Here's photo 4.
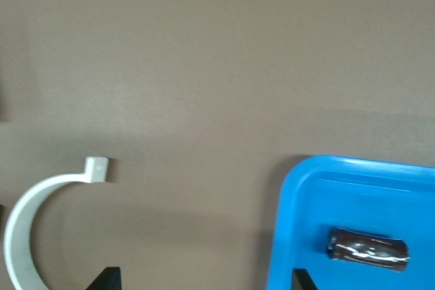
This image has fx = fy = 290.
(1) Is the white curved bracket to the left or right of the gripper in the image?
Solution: Left
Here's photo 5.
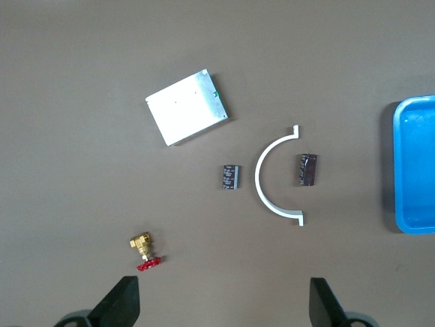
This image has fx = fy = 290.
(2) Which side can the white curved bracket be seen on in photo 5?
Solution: Right
